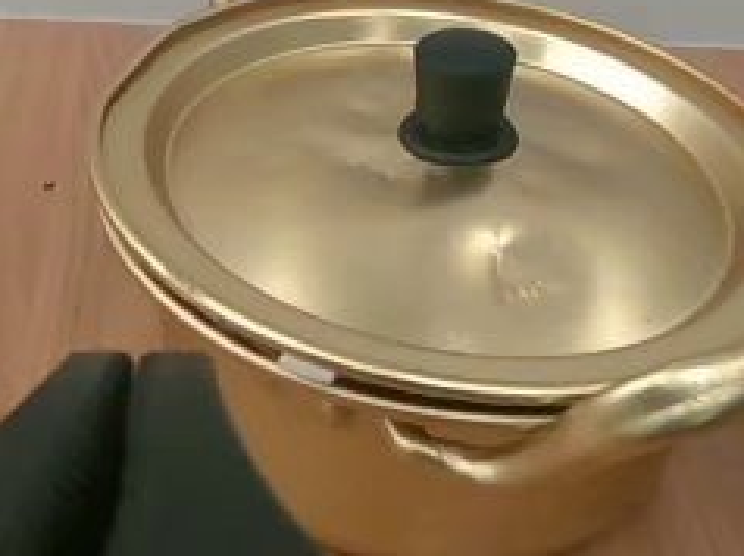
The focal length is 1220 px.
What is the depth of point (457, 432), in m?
0.228
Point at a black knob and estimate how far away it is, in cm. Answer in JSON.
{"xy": [457, 123], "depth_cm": 27.9}
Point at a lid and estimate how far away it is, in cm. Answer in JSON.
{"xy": [429, 192], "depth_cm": 27.2}
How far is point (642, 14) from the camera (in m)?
0.499
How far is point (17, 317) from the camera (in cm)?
34.0
